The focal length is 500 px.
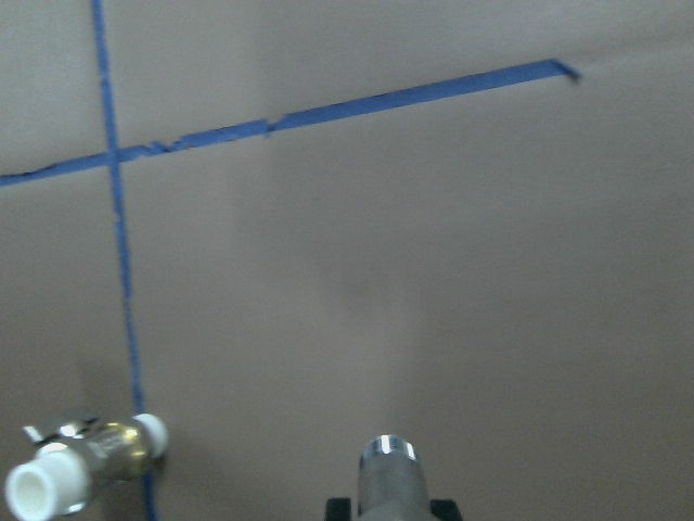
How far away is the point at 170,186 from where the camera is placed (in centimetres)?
35.5

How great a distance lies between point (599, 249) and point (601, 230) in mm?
10

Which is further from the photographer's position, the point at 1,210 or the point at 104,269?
the point at 1,210

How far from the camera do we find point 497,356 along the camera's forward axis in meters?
0.29

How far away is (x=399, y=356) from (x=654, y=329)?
140 millimetres

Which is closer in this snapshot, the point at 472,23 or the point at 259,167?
the point at 472,23

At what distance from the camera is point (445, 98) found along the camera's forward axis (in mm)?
299

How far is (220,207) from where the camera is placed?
34.4 centimetres

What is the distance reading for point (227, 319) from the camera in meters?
0.34

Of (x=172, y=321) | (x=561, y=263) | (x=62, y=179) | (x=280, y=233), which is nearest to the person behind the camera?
(x=561, y=263)

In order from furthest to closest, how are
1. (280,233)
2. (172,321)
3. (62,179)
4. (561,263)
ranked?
(62,179) → (172,321) → (280,233) → (561,263)

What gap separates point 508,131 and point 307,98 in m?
0.13

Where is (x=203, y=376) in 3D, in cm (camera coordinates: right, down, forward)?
(-10.1, 8.1, 34.8)

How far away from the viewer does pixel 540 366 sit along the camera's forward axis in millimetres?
284

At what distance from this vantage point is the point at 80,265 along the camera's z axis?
379mm

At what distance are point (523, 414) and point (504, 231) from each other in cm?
10.5

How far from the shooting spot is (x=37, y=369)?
39.1 cm

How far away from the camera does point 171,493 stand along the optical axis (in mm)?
356

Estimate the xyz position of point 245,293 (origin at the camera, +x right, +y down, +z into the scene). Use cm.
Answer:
(-6.9, 2.3, 33.9)

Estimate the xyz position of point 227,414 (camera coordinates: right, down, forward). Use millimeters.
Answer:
(-83, 106, 343)

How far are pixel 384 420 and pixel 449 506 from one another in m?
0.15

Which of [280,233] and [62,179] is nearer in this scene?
[280,233]

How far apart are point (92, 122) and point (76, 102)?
0.073 feet
